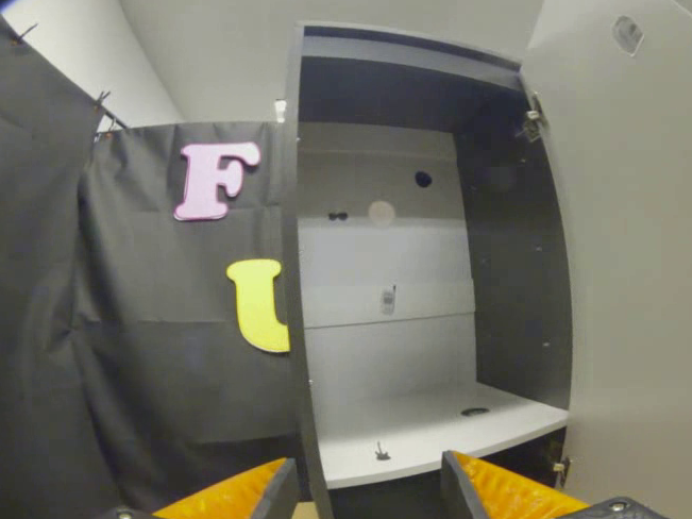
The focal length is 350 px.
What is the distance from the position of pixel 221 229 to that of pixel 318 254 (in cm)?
51.4

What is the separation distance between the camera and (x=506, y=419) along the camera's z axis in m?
0.395

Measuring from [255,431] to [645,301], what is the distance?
946 mm

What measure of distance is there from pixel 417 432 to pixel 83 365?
36.10 inches

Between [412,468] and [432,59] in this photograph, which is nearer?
[412,468]

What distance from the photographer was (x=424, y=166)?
2.237 feet

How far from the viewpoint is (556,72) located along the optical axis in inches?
14.01

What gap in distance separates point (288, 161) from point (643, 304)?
1.379ft

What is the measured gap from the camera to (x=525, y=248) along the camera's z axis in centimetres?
49.3

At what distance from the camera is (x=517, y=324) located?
0.512m

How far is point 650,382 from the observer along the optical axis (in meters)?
0.241

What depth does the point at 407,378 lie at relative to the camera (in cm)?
60.7

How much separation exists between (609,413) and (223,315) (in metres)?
0.914

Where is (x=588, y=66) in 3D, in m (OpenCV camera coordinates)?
(0.311, -0.303, 0.295)

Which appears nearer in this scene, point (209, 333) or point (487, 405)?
point (487, 405)

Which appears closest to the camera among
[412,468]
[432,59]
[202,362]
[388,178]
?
[412,468]

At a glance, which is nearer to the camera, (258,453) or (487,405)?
(487,405)

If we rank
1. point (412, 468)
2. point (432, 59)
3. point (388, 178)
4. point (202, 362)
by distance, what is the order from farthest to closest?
point (202, 362) > point (388, 178) > point (432, 59) > point (412, 468)

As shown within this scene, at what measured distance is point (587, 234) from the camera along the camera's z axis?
353mm

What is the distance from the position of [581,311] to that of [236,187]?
102.1 centimetres

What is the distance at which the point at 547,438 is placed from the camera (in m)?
0.392

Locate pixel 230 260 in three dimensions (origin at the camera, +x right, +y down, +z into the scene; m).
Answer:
(-0.342, -0.002, 0.966)

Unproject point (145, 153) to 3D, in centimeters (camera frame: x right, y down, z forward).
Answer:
(-70.3, -43.0, 99.4)
